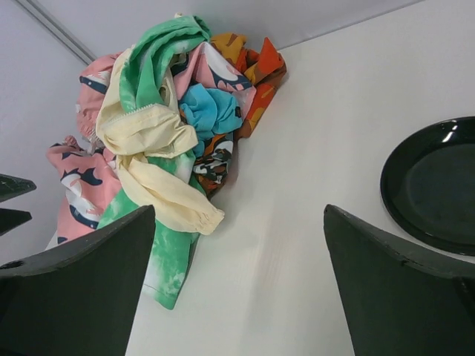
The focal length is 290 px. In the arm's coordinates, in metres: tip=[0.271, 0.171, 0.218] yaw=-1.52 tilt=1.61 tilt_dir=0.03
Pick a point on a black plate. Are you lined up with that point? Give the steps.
Black plate: pixel (434, 185)
Spot straight below the gripper: (353, 313)
Error right in the picture ≈ 0.110 m
Error up in the picture ≈ 0.099 m
Picture right, in the arm's axes = (cos(yaw), sin(yaw)) = (cos(-1.52), sin(-1.52)) = (0.051, -0.999)
Picture up, in the arm's axes = (-sin(yaw), cos(yaw)) = (0.999, 0.051)
Move = error right × picture right + error up × picture up = 0.110 × (0.051, -0.999) + 0.099 × (0.999, 0.051) = (0.105, -0.105) m
Goal = tip + move = (0.271, 0.171) + (0.105, -0.105) = (0.376, 0.066) m
Distance to move = √(0.105² + (-0.105)²) = 0.148 m
Lined up (within 0.02 m)? 0.148 ≥ 0.02, so no
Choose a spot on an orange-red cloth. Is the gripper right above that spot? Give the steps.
Orange-red cloth: pixel (263, 70)
Spot straight below the gripper: (353, 313)
Error right in the picture ≈ -0.031 m
Error up in the picture ≈ 0.362 m
Picture right, in the arm's axes = (cos(yaw), sin(yaw)) = (cos(-1.52), sin(-1.52)) = (0.051, -0.999)
Picture up, in the arm's axes = (-sin(yaw), cos(yaw)) = (0.999, 0.051)
Move = error right × picture right + error up × picture up = -0.031 × (0.051, -0.999) + 0.362 × (0.999, 0.051) = (0.360, 0.049) m
Goal = tip + move = (0.271, 0.171) + (0.360, 0.049) = (0.631, 0.220) m
Distance to move = √(0.360² + 0.049²) = 0.363 m
Lined up (within 0.02 m)? 0.363 ≥ 0.02, so no
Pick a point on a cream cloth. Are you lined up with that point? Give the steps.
Cream cloth: pixel (148, 133)
Spot straight below the gripper: (353, 313)
Error right in the picture ≈ -0.172 m
Error up in the picture ≈ 0.217 m
Picture right, in the arm's axes = (cos(yaw), sin(yaw)) = (cos(-1.52), sin(-1.52)) = (0.051, -0.999)
Picture up, in the arm's axes = (-sin(yaw), cos(yaw)) = (0.999, 0.051)
Move = error right × picture right + error up × picture up = -0.172 × (0.051, -0.999) + 0.217 × (0.999, 0.051) = (0.208, 0.183) m
Goal = tip + move = (0.271, 0.171) + (0.208, 0.183) = (0.479, 0.354) m
Distance to move = √(0.208² + 0.183²) = 0.277 m
Lined up (within 0.02 m)? 0.277 ≥ 0.02, so no
